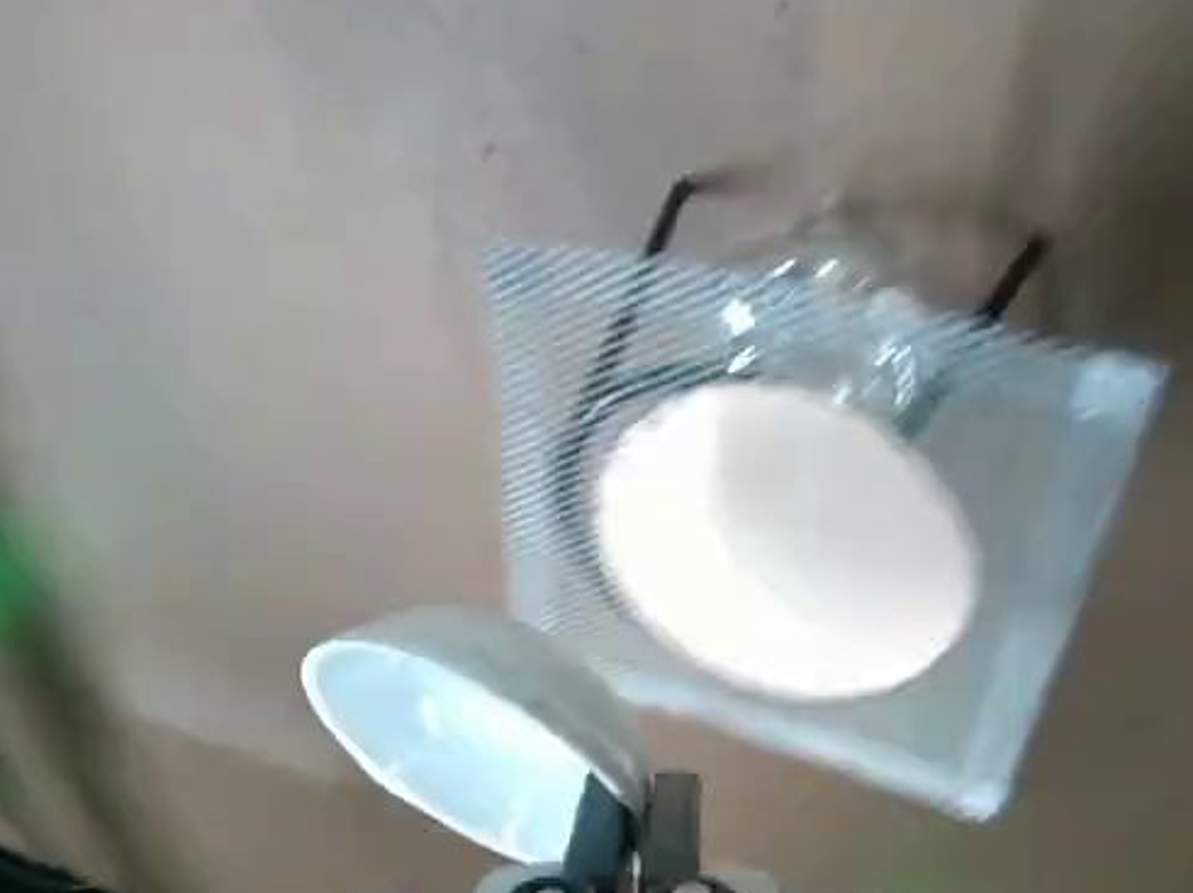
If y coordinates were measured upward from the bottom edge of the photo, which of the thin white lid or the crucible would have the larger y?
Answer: The crucible
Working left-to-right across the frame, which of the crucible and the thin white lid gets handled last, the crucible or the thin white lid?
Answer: The crucible
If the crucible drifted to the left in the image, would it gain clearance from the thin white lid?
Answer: No
